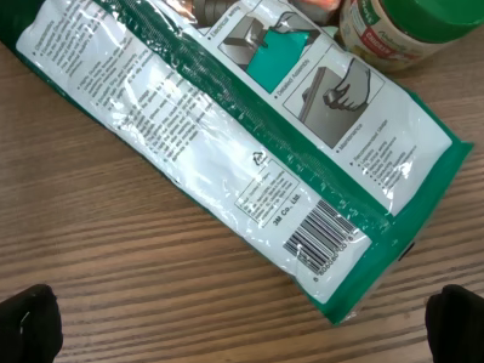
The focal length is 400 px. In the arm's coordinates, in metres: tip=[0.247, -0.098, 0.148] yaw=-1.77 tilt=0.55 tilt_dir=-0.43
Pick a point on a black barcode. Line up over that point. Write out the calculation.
Black barcode: at (319, 238)
Spot straight below the gripper: (214, 236)
Gap right in the image ≈ 0.060 m
Gap up in the image ≈ 0.002 m
Image right, in the arm's axes = (cos(yaw), sin(yaw)) = (cos(-1.77), sin(-1.77)) = (-0.198, -0.980)
Image up, in the arm's axes = (-sin(yaw), cos(yaw)) = (0.980, -0.198)
Move = gap right * image right + gap up * image up = 0.060 * (-0.198, -0.980) + 0.002 * (0.980, -0.198) = (-0.010, -0.059) m
Target = tip + move = (0.247, -0.098) + (-0.010, -0.059) = (0.237, -0.157) m
Length of the move = sqrt((-0.010)^2 + (-0.059)^2) = 0.060 m
Already lined up (within 0.02 m)? 0.060 >= 0.02, so no
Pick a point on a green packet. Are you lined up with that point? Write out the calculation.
Green packet: at (314, 154)
Spot straight below the gripper: (214, 236)
Gap right in the image ≈ 0.054 m
Gap up in the image ≈ 0.050 m
Image right, in the arm's axes = (cos(yaw), sin(yaw)) = (cos(-1.77), sin(-1.77)) = (-0.198, -0.980)
Image up, in the arm's axes = (-sin(yaw), cos(yaw)) = (0.980, -0.198)
Move = gap right * image right + gap up * image up = 0.054 * (-0.198, -0.980) + 0.050 * (0.980, -0.198) = (0.038, -0.063) m
Target = tip + move = (0.247, -0.098) + (0.038, -0.063) = (0.285, -0.161) m
Length of the move = sqrt(0.038^2 + (-0.063)^2) = 0.074 m
Lined up (within 0.02 m)? 0.074 >= 0.02, so no
